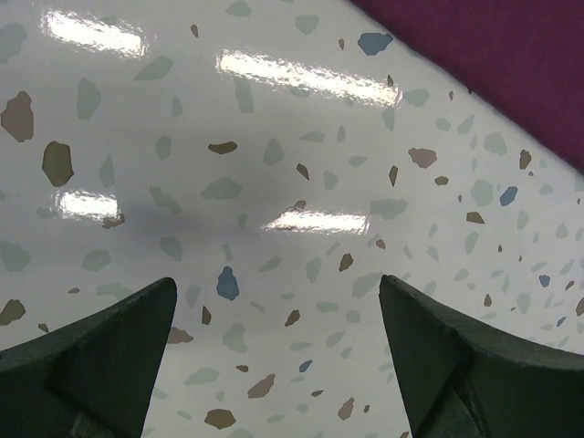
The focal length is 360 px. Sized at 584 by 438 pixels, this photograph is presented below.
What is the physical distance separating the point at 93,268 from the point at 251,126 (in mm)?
108

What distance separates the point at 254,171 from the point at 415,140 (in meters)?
0.098

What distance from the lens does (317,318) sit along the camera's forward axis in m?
0.231

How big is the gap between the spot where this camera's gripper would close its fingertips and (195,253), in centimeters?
6.6

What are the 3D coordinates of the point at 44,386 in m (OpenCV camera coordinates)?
(-0.049, 0.032, 0.069)

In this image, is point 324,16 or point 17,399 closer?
point 17,399

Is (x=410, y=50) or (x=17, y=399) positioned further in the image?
(x=410, y=50)

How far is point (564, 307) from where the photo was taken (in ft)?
0.999

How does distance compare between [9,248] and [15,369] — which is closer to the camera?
[15,369]

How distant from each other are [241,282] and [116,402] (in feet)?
0.369

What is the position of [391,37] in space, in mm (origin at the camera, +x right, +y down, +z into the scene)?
(49, -98, 187)

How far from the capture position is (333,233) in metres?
0.214

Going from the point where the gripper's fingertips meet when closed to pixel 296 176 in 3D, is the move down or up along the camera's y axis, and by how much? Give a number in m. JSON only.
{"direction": "up", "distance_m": 0.049}

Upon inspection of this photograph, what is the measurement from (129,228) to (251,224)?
6.2cm

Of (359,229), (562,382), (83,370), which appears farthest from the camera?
(359,229)

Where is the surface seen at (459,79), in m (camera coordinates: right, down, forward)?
(0.094, -0.083, 0.206)

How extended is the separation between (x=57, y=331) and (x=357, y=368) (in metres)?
0.210

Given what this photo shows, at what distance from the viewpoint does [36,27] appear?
14.3 cm

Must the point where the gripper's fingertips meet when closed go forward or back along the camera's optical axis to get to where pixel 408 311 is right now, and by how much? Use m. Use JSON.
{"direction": "back", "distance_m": 0.035}

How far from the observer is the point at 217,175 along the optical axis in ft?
0.602

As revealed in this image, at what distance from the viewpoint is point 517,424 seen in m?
0.061

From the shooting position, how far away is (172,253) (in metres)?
0.189

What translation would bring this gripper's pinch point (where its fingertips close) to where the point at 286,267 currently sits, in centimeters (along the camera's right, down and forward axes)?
(0.1, 0.3, 6.4)

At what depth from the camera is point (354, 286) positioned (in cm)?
23.1

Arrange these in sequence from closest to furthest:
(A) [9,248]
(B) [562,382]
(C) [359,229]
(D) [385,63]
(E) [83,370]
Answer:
(B) [562,382], (E) [83,370], (A) [9,248], (D) [385,63], (C) [359,229]

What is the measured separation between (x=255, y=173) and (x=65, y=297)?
0.116 metres

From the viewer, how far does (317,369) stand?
244 millimetres
